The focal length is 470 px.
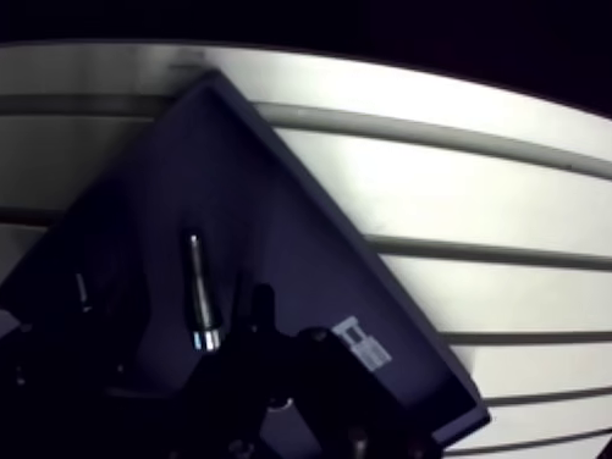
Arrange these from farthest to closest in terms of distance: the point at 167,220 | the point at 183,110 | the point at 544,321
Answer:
the point at 544,321, the point at 167,220, the point at 183,110

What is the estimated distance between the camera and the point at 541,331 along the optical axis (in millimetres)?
230

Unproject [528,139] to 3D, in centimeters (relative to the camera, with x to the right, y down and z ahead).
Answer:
(9.5, -3.8, 18.0)

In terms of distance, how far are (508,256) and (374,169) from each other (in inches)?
3.35

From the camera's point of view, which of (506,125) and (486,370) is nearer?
(506,125)

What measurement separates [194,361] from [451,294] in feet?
0.410

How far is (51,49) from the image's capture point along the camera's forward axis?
0.484ft

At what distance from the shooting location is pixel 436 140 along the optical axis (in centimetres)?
18.3

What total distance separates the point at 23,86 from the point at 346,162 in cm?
13.1

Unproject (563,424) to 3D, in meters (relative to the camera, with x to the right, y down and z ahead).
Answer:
(0.186, 0.136, 0.276)

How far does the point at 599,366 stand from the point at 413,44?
0.769 ft

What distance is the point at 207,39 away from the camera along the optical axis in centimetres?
15.9

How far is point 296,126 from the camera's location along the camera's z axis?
0.572 ft

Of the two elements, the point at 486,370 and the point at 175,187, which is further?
the point at 486,370

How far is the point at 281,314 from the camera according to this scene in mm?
201

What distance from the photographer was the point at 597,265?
218 mm

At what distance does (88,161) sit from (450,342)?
0.625 ft

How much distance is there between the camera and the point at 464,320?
0.220 m

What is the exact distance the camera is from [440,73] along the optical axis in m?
0.168

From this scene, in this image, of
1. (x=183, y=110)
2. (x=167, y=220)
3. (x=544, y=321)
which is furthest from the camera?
(x=544, y=321)

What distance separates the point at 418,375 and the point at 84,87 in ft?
0.661

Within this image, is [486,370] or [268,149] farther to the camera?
[486,370]

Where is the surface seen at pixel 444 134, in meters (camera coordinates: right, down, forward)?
(0.056, -0.038, 0.182)
